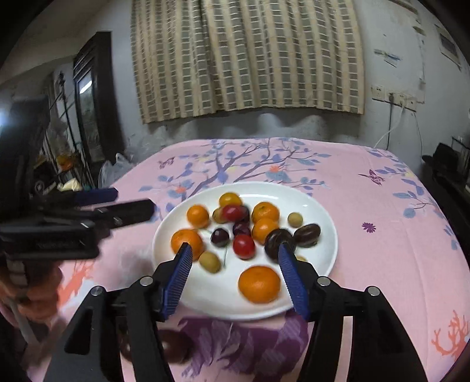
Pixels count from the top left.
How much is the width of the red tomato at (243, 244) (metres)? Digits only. 0.028
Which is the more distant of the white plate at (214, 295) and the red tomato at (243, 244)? red tomato
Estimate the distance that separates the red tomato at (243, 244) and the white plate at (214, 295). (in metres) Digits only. 0.073
